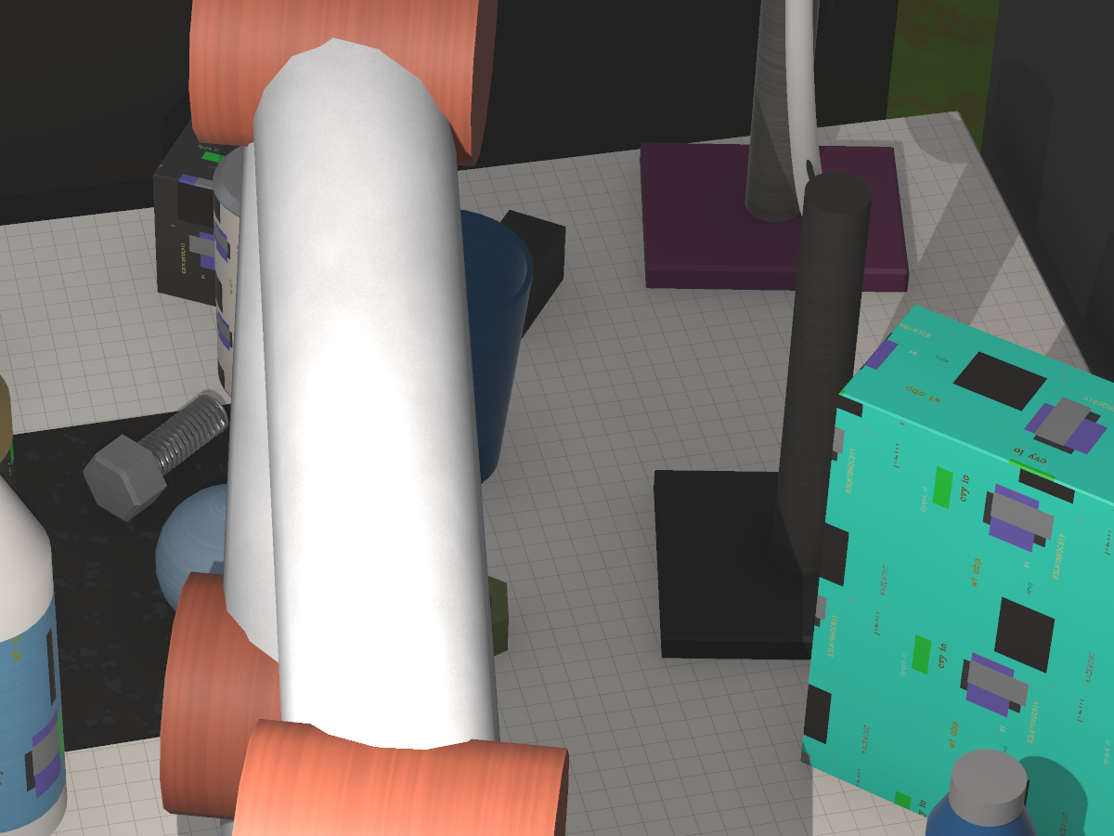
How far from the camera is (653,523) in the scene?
1.898 metres

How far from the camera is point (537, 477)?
6.296 feet

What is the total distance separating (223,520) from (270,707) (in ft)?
0.912

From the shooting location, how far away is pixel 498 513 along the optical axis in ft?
6.234

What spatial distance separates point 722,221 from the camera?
6.700 ft

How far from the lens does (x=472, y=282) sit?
190.2 centimetres

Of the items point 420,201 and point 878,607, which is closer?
point 420,201

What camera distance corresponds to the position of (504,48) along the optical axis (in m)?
2.218

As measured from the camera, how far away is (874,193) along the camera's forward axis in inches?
81.21

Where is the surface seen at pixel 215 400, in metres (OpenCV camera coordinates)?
(-0.157, -0.008, 1.913)

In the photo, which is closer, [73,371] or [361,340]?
[361,340]

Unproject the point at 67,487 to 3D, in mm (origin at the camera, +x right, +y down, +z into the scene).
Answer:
(-225, 32, 1902)

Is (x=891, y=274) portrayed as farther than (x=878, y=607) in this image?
Yes

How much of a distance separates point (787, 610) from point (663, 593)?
0.056 m

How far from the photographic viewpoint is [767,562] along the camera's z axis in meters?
1.859

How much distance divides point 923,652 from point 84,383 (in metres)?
0.464

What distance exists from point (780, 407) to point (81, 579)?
0.344 metres

